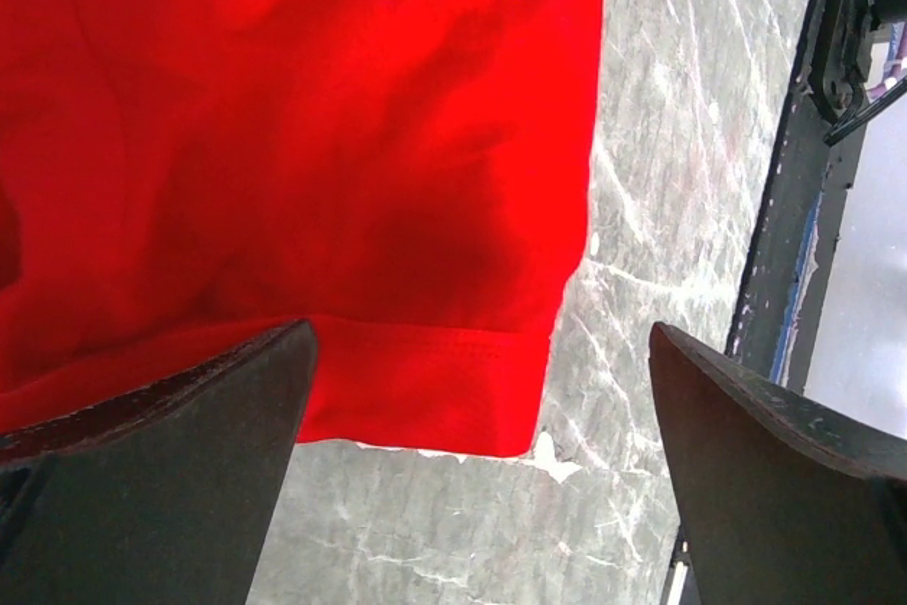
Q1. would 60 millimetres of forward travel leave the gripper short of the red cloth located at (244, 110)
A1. No

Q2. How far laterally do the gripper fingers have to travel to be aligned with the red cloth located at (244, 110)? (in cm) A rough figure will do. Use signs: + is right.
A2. -5

